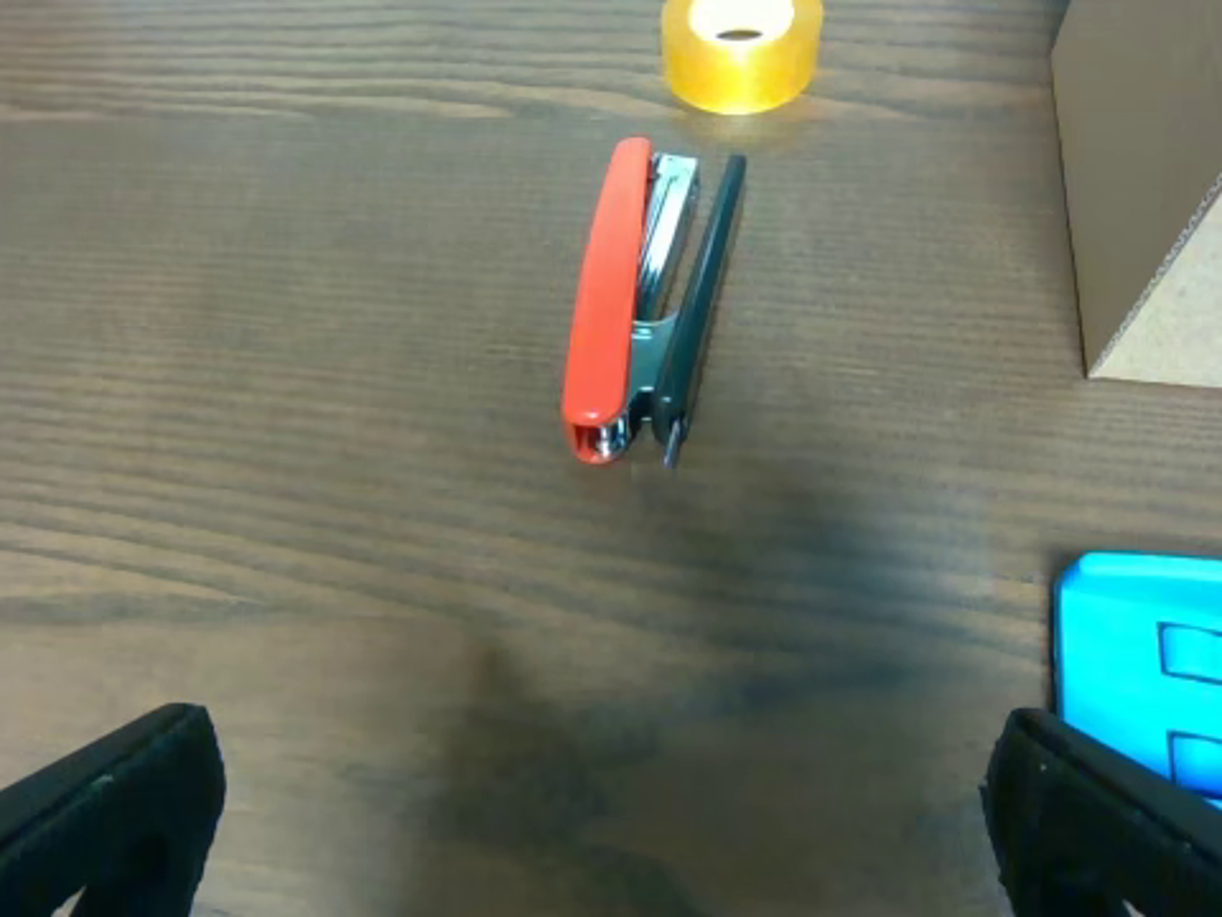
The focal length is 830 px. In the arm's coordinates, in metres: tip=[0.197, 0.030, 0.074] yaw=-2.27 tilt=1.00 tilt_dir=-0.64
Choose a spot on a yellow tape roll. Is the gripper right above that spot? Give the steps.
Yellow tape roll: pixel (739, 42)
Spot straight below the gripper: (629, 841)
Gap right in the picture ≈ 0.038 m
Gap up in the picture ≈ 0.222 m
Picture right, in the arm's axes = (cos(yaw), sin(yaw)) = (cos(-2.27), sin(-2.27)) = (-0.644, -0.765)
Picture up, in the arm's axes = (-sin(yaw), cos(yaw)) = (0.765, -0.644)
Move = gap right × picture right + gap up × picture up = 0.038 × (-0.644, -0.765) + 0.222 × (0.765, -0.644) = (0.145, -0.172) m
Target = tip + move = (0.197, 0.030) + (0.145, -0.172) = (0.342, -0.142) m
Distance to move = √(0.145² + (-0.172)²) = 0.225 m
Lined up (within 0.02 m)? 0.225 ≥ 0.02, so no
